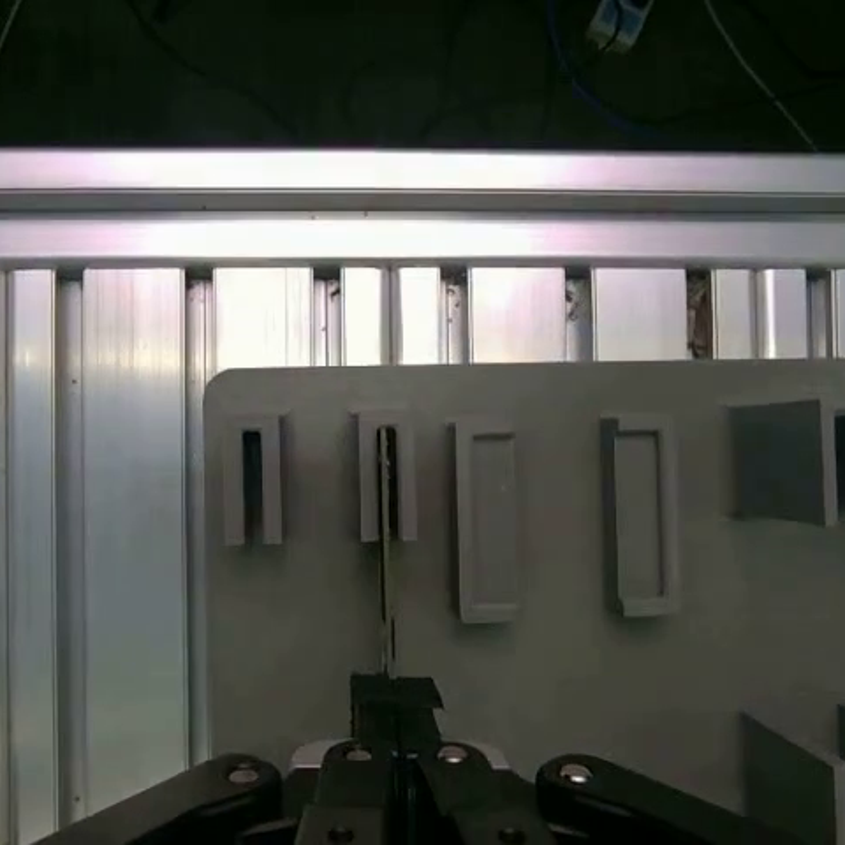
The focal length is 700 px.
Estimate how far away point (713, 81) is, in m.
1.078
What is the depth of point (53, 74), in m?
1.036
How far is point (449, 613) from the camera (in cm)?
20.9
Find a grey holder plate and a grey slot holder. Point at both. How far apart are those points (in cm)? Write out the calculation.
Grey holder plate: at (590, 608), depth ≈ 21.1 cm
Grey slot holder: at (638, 440), depth ≈ 20.4 cm
Difference across the image ≈ 5.2 cm
Depth difference = 21.1 − 20.4 = 0.7 cm
Straight-line distance = √(difference across the image² + depth difference²) = √(5.2² + 0.7²) = 5.2 cm
